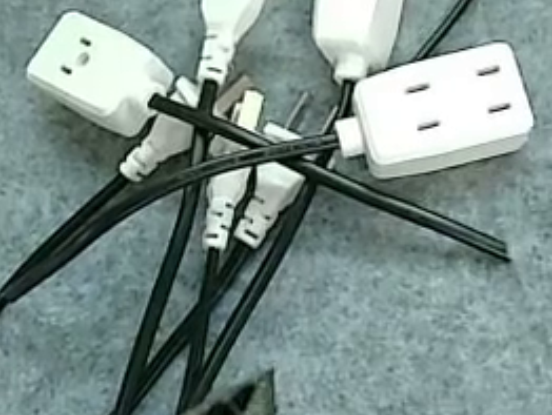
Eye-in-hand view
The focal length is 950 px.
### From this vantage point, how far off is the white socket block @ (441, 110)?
Approx. 0.275 m

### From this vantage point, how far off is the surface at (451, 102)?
Approx. 0.276 m

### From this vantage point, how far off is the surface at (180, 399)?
Approx. 0.292 m

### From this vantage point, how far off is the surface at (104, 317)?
Approx. 0.317 m

